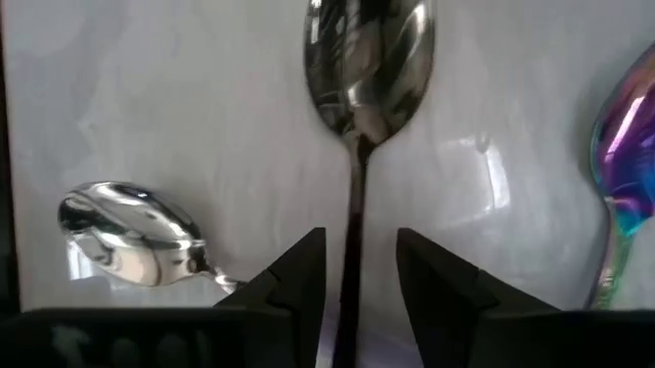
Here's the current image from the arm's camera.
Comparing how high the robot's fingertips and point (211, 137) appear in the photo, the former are lower.
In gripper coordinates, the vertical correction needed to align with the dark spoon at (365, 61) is 0.056 metres up.
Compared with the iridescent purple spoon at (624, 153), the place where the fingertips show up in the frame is lower.
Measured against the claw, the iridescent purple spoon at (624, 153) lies right.
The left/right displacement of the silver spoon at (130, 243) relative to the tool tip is 0.078 metres to the left.
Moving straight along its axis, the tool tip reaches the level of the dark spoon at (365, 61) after 0.015 metres.
